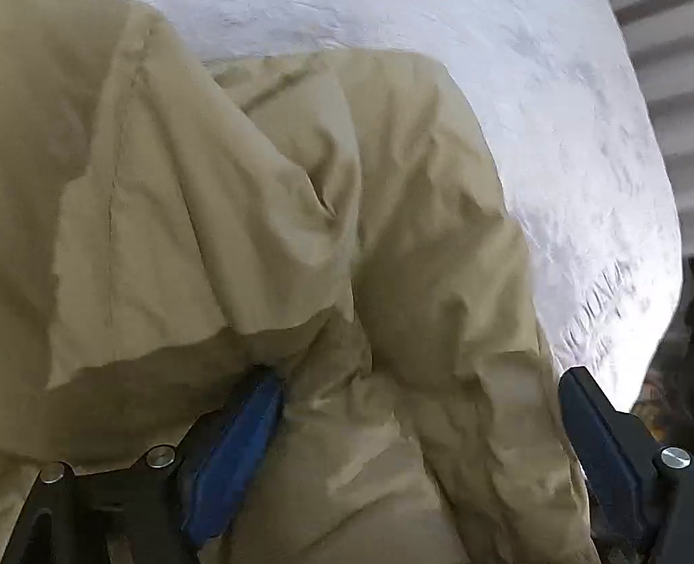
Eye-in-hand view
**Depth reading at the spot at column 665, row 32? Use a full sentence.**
The distance from the camera to the spot at column 665, row 32 is 691mm.

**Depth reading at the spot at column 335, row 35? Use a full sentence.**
The distance from the camera to the spot at column 335, row 35 is 248mm.

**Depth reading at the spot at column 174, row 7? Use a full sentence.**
The distance from the camera to the spot at column 174, row 7 is 194mm.

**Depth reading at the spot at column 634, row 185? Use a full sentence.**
The distance from the camera to the spot at column 634, row 185 is 460mm.

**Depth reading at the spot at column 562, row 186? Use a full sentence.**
The distance from the camera to the spot at column 562, row 186 is 359mm.

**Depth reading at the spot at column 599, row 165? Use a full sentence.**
The distance from the camera to the spot at column 599, row 165 is 408mm.

